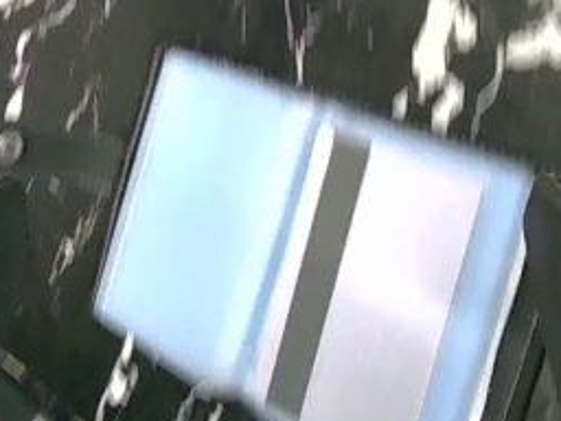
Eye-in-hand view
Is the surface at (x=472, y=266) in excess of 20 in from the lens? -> no
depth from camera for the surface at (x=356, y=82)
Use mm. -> The depth is 264 mm.
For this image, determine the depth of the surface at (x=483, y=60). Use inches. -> About 9.5 in.
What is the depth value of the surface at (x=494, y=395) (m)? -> That's 0.239 m.
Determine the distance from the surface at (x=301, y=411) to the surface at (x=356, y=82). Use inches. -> I get 3.9 in.
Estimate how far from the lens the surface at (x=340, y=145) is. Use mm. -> 254 mm, roughly.
